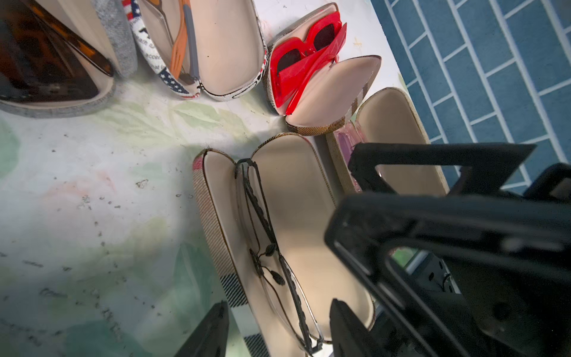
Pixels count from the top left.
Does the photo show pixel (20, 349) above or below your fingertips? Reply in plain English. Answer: Pixel (20, 349) appears below the fingertips in the photo.
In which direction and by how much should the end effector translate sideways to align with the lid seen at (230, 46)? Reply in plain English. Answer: Estimate: 3.8 centimeters left.
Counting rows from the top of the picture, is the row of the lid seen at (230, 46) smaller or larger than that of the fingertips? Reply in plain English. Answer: The row number is smaller for the lid seen at (230, 46).
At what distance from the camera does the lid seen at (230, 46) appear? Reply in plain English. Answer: Looks like 15.6 centimeters.
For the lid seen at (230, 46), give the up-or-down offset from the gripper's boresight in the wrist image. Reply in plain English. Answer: 11.1 centimeters up relative to the gripper axis.
